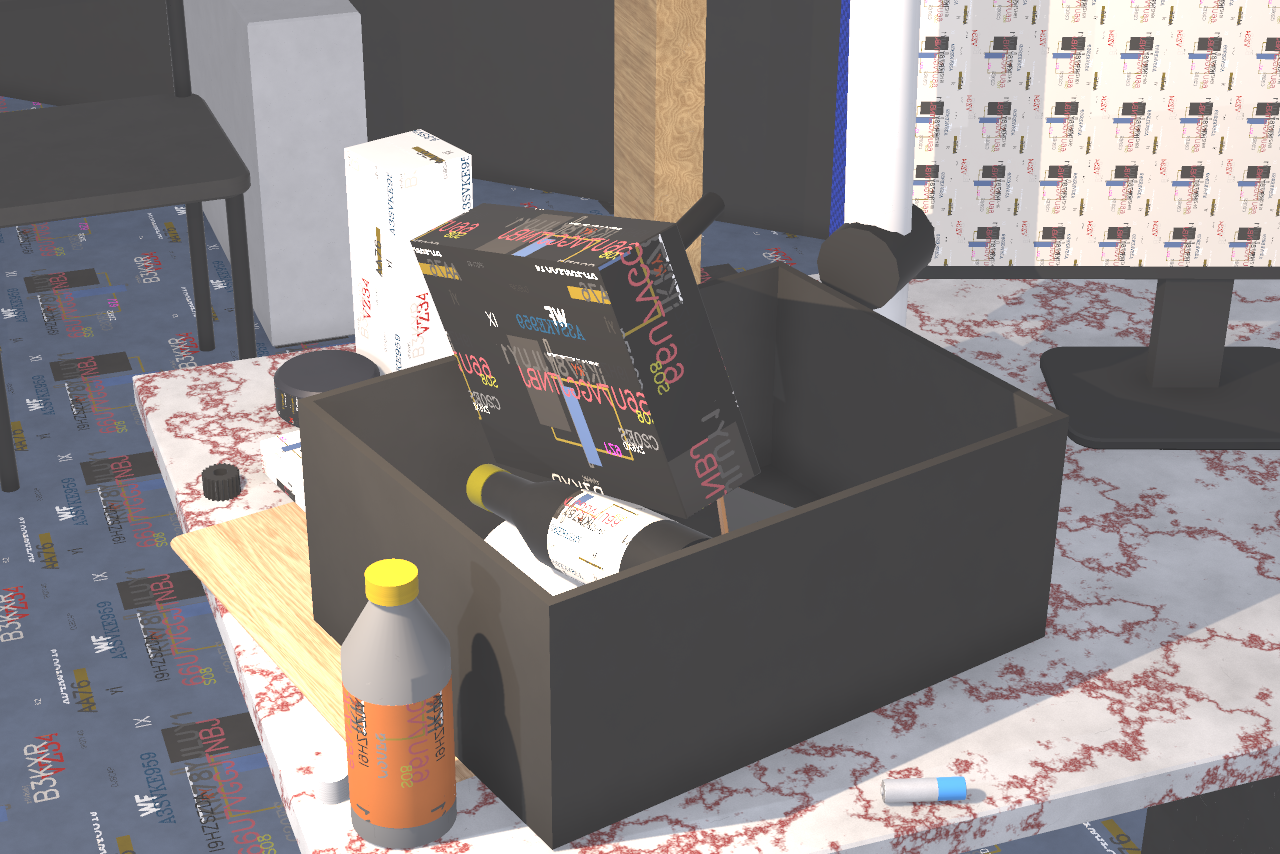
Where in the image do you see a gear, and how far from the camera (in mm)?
[221,482], 1645 mm

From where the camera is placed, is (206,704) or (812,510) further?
(206,704)

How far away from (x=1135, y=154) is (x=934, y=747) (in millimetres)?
557

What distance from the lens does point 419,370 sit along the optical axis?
146.7 centimetres

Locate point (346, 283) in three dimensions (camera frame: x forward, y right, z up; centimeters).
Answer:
(379.9, -50.8, 24.8)

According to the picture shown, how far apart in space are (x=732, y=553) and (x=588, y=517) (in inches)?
4.87

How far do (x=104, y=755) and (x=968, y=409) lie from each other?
1.62m

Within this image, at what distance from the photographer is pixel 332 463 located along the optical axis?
1408mm

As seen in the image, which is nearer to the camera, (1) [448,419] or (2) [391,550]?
(2) [391,550]

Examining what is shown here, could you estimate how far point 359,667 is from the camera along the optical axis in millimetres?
1241

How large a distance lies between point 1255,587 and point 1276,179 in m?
0.35

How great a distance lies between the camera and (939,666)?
144.1 cm

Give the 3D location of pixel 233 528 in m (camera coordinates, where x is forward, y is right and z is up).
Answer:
(1.615, -0.299, -0.075)

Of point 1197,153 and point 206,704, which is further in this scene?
point 206,704

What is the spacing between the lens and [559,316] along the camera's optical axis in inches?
51.28

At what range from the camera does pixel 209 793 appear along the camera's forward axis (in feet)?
8.87

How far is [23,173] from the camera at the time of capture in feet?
10.74

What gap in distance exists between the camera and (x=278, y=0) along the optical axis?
11.952 ft

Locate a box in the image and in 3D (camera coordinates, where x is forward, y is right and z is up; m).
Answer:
(381,230), at (1.732, -0.204, 0.155)
